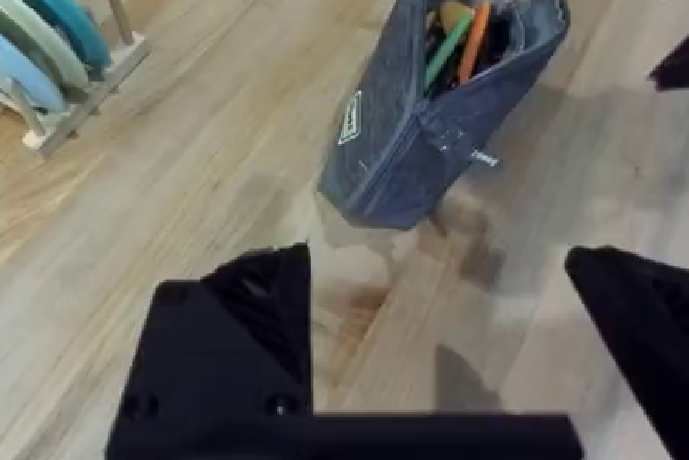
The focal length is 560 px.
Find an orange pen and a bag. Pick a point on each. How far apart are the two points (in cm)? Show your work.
Orange pen: at (477, 33), depth ≈ 43.5 cm
Bag: at (412, 135), depth ≈ 34.3 cm
Difference across the image ≈ 11.3 cm
Depth difference = 43.5 - 34.3 = 9.2 cm
Distance = √(difference across the image² + depth difference²) = √(11.3² + 9.2²) = 14.6 cm
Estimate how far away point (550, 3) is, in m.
0.411
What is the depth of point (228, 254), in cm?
38.8
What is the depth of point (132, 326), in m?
0.361
